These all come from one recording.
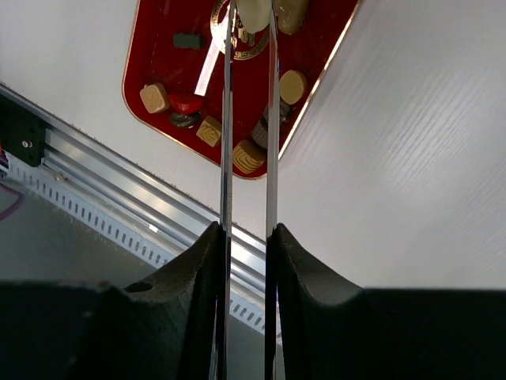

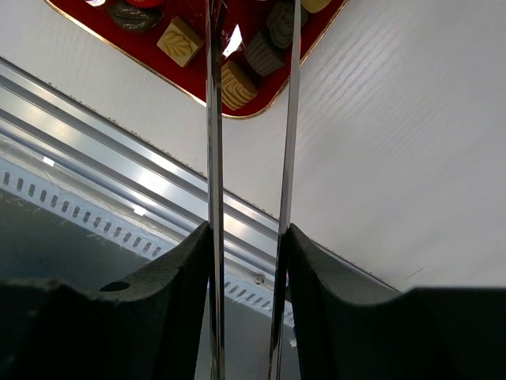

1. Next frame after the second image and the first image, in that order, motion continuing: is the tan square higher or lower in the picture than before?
lower
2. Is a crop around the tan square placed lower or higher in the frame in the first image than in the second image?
lower
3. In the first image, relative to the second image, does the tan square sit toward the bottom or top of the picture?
bottom
